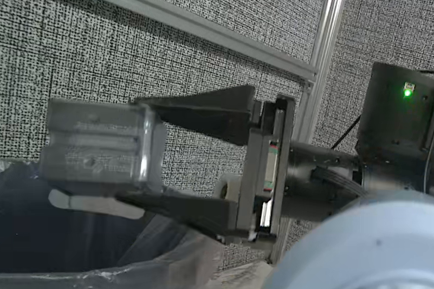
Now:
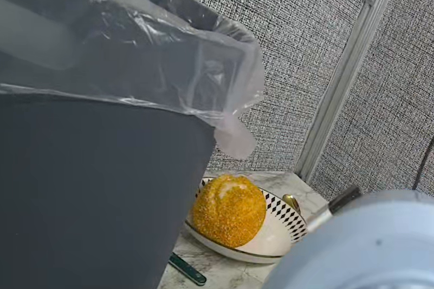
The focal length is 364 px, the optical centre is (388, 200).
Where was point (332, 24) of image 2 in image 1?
hidden
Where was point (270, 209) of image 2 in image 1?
out of view
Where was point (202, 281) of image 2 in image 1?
out of view
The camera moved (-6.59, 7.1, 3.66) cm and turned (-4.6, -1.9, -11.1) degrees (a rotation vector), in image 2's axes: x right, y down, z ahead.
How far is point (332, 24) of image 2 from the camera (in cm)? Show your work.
Same point in image 1: hidden, so can't triangulate
Estimated depth ≈ 78.5 cm
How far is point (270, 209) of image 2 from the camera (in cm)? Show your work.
Same point in image 1: out of view, so can't triangulate
Estimated depth ≈ 63.0 cm
